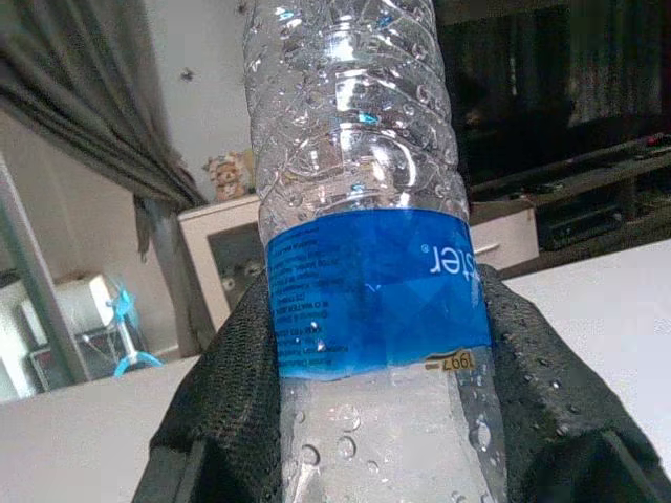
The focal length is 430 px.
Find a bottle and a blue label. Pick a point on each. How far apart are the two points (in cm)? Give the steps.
Bottle: pixel (343, 168), depth ≈ 7.7 cm
Blue label: pixel (375, 288), depth ≈ 6.8 cm
Offset in the image plane ≈ 2.2 cm
Depth offset = 7.7 - 6.8 = 0.9 cm
Total distance = √(offset in the image plane² + depth offset²) = √(2.2² + 0.9²) = 2.4 cm
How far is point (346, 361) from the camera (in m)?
0.067
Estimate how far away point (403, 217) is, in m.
0.071
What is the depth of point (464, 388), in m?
0.070
